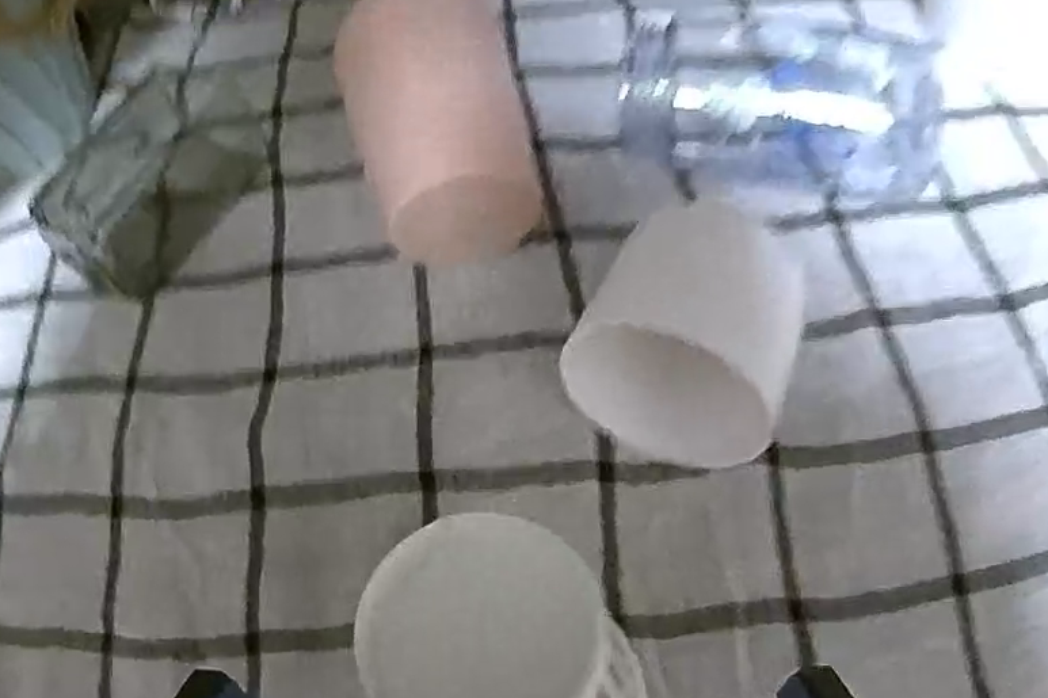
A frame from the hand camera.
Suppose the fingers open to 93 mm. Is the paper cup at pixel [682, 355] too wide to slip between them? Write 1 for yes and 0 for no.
0
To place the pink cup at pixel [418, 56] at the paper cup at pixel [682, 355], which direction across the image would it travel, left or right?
right
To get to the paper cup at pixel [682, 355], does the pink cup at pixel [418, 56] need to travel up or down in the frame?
down
